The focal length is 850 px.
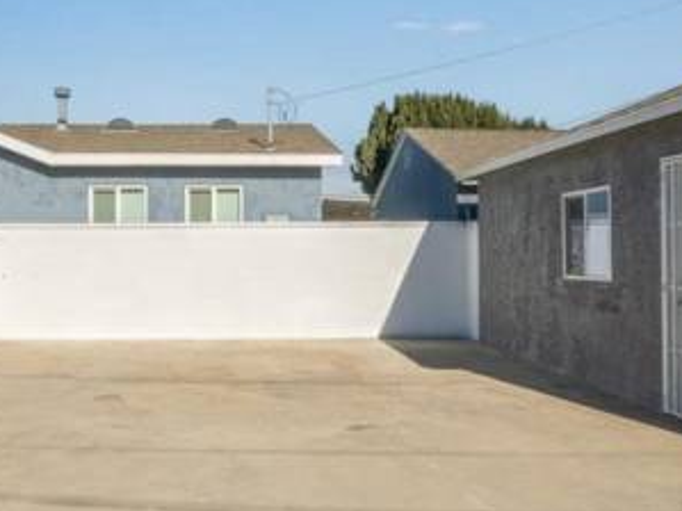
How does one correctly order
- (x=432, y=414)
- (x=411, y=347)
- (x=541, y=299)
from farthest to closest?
(x=411, y=347)
(x=541, y=299)
(x=432, y=414)

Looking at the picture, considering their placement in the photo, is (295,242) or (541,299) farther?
(295,242)

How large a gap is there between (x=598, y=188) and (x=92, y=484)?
6398 mm

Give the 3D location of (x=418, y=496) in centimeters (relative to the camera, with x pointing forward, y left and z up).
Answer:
(538, -45, -149)

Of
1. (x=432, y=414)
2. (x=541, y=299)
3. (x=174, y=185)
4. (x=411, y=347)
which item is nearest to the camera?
(x=432, y=414)

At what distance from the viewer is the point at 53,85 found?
21.4 m

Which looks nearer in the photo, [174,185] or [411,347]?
[411,347]

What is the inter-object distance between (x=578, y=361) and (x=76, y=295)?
27.4ft

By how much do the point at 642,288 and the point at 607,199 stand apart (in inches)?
44.3

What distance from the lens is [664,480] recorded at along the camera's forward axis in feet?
19.3

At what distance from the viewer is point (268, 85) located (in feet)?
69.0

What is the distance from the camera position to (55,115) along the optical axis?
2171cm

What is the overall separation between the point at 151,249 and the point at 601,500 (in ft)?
34.2

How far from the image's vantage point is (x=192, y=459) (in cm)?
613

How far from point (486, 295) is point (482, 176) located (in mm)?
1884

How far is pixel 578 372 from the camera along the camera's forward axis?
10.2m

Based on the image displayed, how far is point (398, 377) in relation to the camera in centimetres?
1047

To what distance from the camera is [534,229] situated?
37.9ft

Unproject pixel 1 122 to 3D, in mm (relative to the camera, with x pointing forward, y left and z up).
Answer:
(22609, 9462, 3698)

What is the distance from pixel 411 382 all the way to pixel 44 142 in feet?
39.6

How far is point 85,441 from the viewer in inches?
261

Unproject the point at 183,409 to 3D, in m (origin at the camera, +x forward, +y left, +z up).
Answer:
(8.14, 1.55, -1.50)
